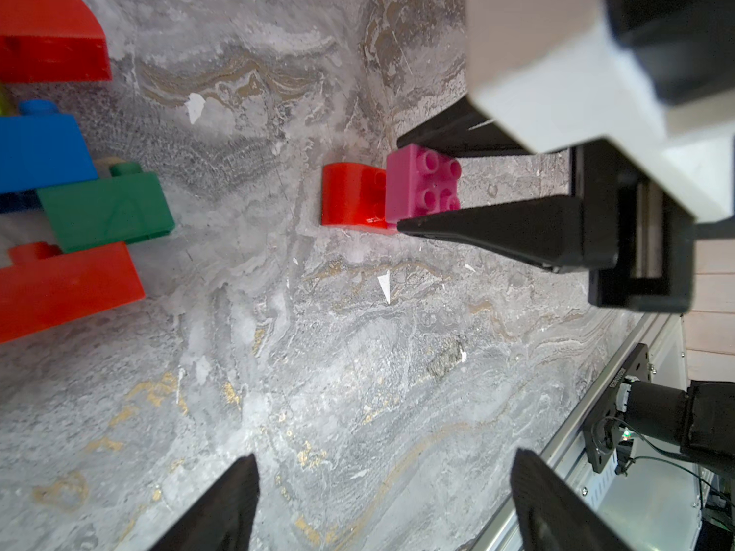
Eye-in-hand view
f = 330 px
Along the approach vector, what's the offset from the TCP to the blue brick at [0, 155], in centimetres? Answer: I'd say 3.6 cm.
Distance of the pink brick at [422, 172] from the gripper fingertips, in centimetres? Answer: About 11.2 cm straight-line.
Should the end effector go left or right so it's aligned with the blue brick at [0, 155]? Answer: It's left for the blue brick at [0, 155].
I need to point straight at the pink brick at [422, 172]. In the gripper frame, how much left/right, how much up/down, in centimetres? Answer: The gripper should go 1.7 cm to the right and 6.1 cm up.
